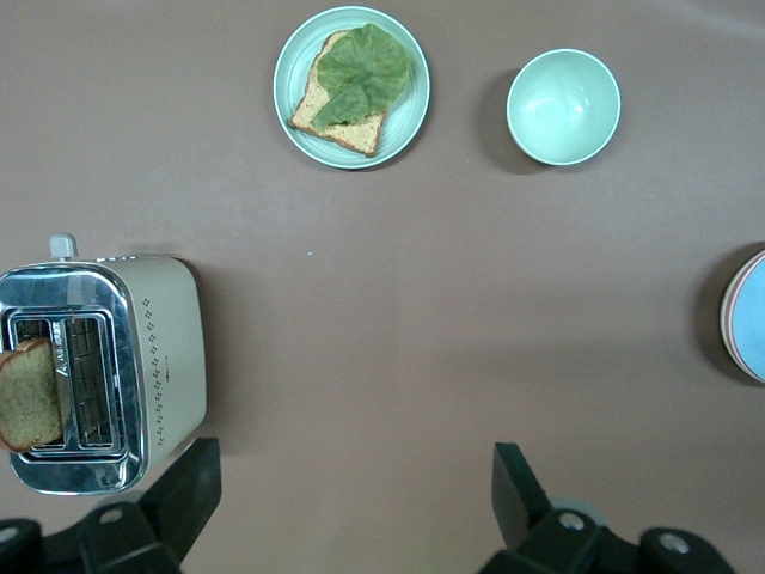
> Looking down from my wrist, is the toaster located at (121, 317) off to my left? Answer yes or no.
yes
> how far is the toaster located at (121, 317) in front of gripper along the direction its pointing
Still 30.8 cm.
